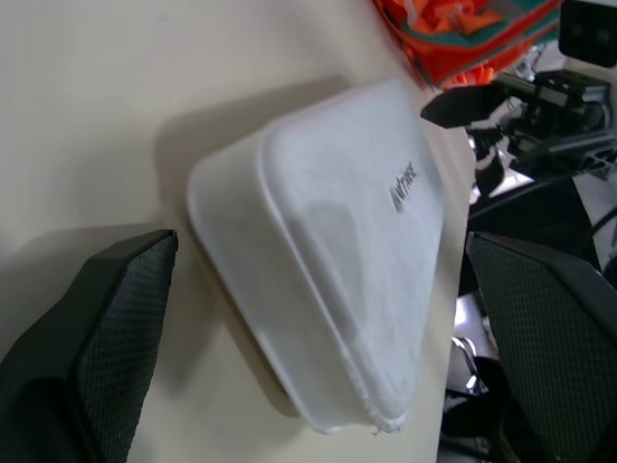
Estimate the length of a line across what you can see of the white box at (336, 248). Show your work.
Real size ≈ 8.0 cm
Edges: (285, 117), (404, 419)
Apparent size = sqrt((404 - 285)^2 + (419 - 117)^2) = 325 px
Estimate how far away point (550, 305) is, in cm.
7.2
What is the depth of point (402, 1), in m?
0.383
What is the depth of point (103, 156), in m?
0.099
